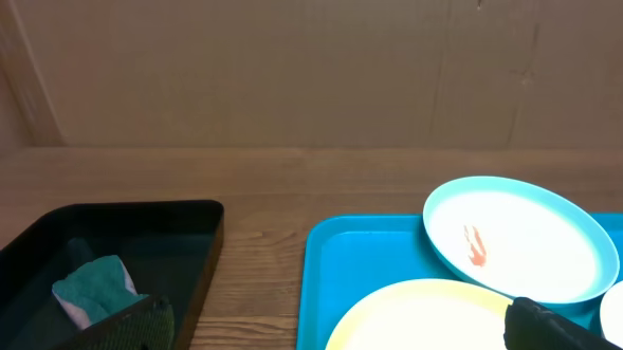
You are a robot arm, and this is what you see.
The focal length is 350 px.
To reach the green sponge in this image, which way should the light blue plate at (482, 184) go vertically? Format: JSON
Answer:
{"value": "down"}
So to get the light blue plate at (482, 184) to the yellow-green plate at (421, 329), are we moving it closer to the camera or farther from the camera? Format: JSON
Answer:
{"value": "closer"}
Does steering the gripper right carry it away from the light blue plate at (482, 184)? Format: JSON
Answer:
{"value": false}
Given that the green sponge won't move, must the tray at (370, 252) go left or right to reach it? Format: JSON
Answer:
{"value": "left"}
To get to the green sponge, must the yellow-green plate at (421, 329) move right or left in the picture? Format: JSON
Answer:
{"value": "left"}
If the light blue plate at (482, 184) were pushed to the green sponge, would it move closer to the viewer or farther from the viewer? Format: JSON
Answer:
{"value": "closer"}
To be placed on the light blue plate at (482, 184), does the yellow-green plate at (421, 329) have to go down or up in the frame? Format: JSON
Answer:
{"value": "up"}
